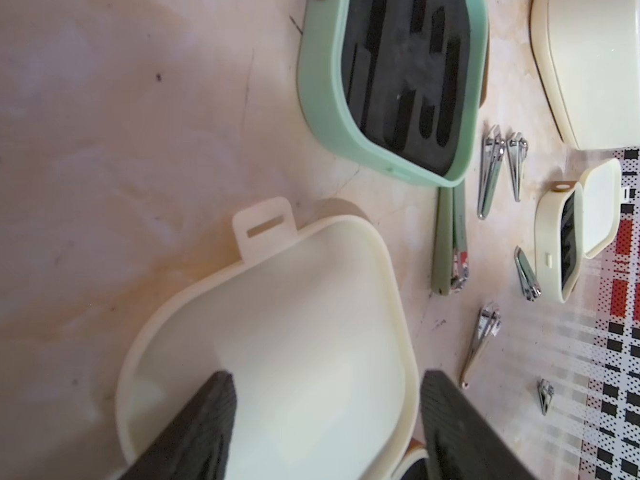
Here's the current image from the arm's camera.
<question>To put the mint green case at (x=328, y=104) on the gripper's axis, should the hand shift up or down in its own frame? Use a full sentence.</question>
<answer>For pointing at the mint green case at (x=328, y=104), the required vertical shift in the end effector's frame is up.</answer>
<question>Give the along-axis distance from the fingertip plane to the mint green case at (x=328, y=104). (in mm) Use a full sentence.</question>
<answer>The approach-axis offset between the TCP and the mint green case at (x=328, y=104) is 47 millimetres.</answer>
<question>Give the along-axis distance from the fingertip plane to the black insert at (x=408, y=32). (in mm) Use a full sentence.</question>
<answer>The approach-axis offset between the TCP and the black insert at (x=408, y=32) is 99 millimetres.</answer>
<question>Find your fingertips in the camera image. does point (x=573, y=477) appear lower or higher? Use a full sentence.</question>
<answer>Point (x=573, y=477) is lower in the camera image.</answer>
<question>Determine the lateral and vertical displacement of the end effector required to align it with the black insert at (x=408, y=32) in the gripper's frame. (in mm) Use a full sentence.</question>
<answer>In the end effector's frame, pointing the fingers straight at the black insert at (x=408, y=32) calls for a shift of 38 millimetres to the right and 88 millimetres up.</answer>
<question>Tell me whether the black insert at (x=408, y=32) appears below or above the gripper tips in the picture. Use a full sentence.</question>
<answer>The black insert at (x=408, y=32) appears above the gripper tips in the picture.</answer>
